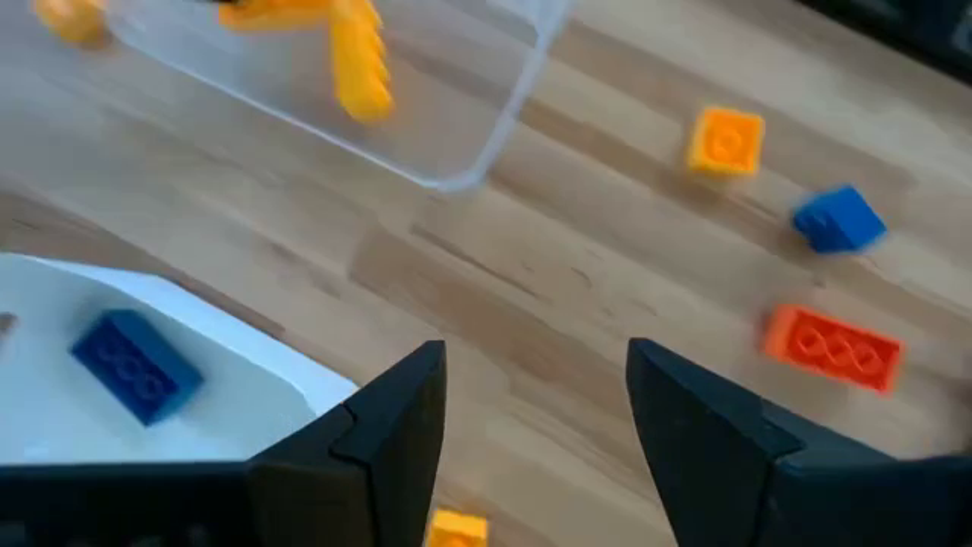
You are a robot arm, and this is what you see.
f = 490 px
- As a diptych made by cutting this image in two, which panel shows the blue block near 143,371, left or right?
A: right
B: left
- B
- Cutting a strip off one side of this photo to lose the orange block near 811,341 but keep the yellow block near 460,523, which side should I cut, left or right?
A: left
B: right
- B
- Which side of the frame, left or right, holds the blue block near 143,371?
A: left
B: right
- A
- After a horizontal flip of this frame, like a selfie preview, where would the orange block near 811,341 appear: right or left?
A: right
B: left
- B
